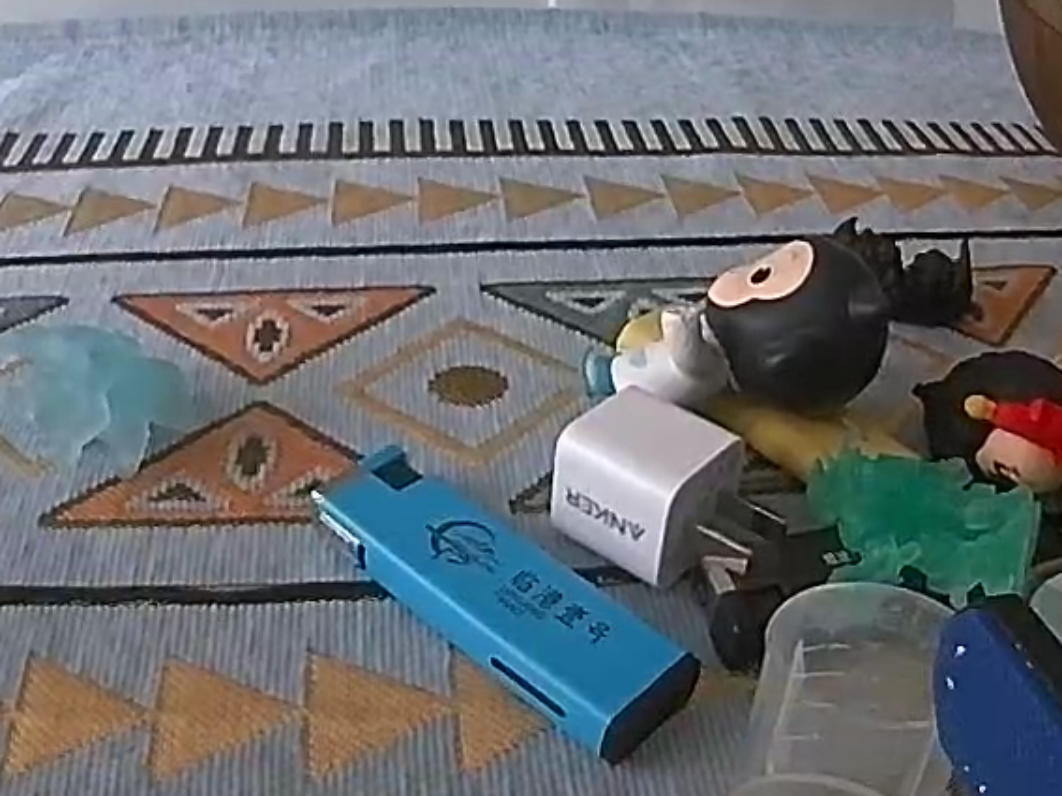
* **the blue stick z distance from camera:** 0.199 meters
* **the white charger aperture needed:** 0.032 meters
